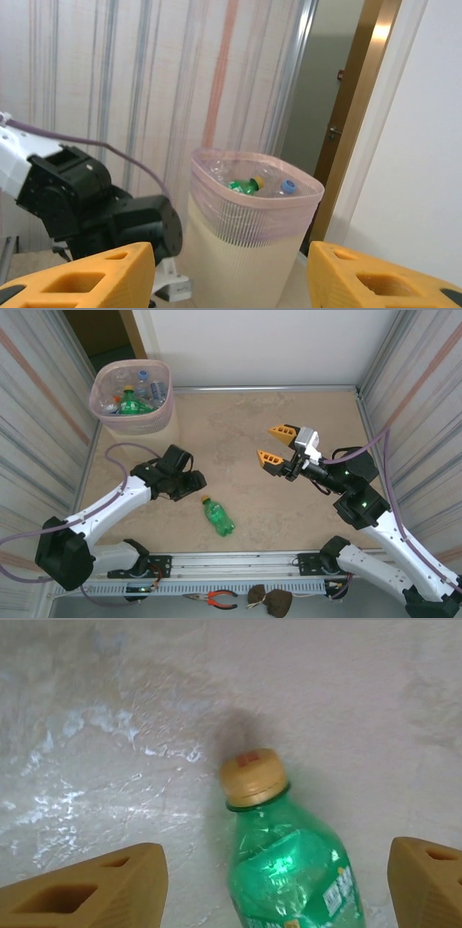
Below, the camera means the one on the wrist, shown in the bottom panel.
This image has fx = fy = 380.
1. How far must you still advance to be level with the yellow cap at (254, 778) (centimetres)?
About 6.8 centimetres.
